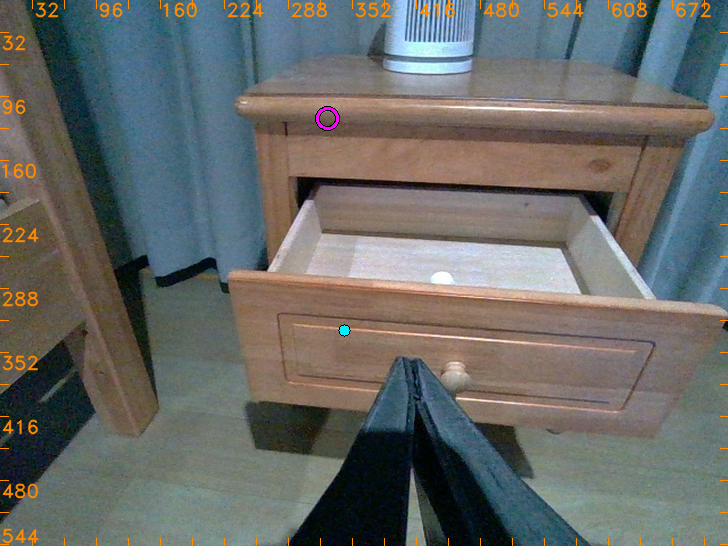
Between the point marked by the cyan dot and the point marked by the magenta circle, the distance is 23.3 cm.
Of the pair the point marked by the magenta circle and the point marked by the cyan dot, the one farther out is the point marked by the magenta circle.
